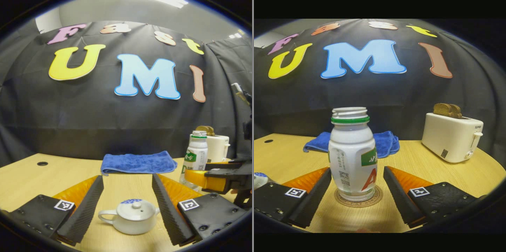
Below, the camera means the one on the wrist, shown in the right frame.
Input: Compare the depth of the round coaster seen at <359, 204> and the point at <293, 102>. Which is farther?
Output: point at <293, 102>
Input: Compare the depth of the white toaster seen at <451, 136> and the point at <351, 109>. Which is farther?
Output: white toaster seen at <451, 136>
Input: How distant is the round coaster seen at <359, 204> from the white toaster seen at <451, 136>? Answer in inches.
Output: 10.7
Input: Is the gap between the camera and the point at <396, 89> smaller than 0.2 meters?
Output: nope
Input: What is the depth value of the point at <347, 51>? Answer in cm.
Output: 38.8
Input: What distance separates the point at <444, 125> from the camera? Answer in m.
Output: 0.291
